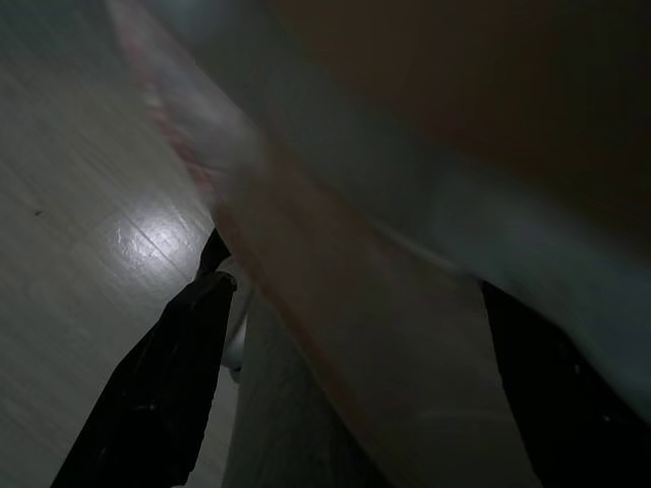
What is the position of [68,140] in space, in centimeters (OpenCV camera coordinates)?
(-32.4, -12.7, 51.3)

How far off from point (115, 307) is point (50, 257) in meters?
0.102

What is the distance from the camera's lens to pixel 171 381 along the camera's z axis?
7.1 centimetres

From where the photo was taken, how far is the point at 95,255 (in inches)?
21.43

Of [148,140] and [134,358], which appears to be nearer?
[134,358]

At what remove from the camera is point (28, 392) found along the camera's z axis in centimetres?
55.3

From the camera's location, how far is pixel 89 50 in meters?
0.496

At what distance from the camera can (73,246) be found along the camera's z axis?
21.15 inches

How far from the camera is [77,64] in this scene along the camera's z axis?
0.497 meters

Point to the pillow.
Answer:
(356, 334)

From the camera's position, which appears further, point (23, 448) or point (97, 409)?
point (23, 448)

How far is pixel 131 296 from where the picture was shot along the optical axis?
562 millimetres

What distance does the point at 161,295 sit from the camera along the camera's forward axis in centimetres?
57.0

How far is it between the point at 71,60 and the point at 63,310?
1.037 ft

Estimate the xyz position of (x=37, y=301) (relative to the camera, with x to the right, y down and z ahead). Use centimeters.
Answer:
(-38.2, 7.6, 53.9)

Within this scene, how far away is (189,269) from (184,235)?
0.048 m

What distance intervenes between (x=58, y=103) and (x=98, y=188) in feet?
0.359
